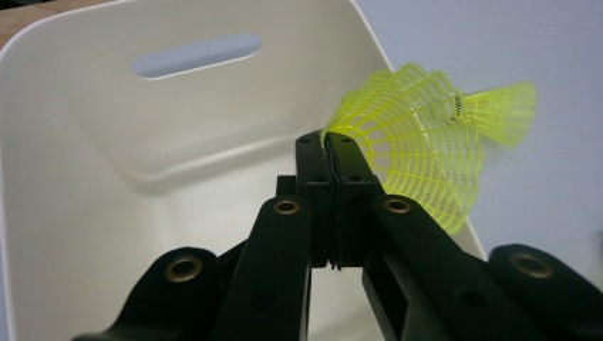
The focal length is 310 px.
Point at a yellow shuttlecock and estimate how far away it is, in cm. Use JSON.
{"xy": [497, 110], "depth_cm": 28.7}
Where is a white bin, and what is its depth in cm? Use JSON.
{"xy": [145, 159], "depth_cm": 26.5}
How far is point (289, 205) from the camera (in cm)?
8.2
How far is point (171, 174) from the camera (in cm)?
27.1
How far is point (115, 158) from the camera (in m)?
0.236
